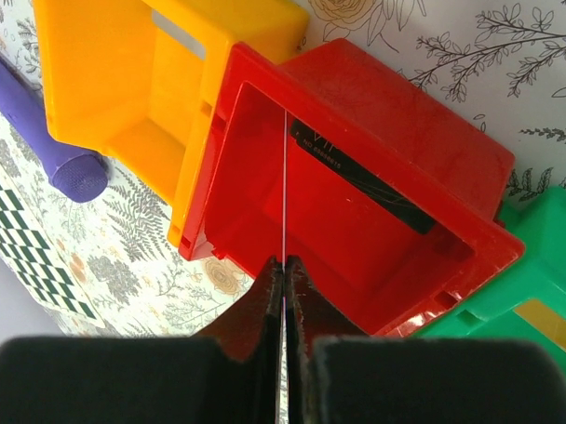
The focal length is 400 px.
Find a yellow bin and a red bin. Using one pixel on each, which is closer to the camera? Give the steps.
Yellow bin: at (131, 75), depth ≈ 27.5 cm
Red bin: at (395, 177), depth ≈ 13.4 cm
Depths: 13.4 < 27.5
Answer: red bin
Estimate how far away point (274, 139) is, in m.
0.22
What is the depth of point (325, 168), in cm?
24.4
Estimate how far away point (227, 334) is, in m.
0.08
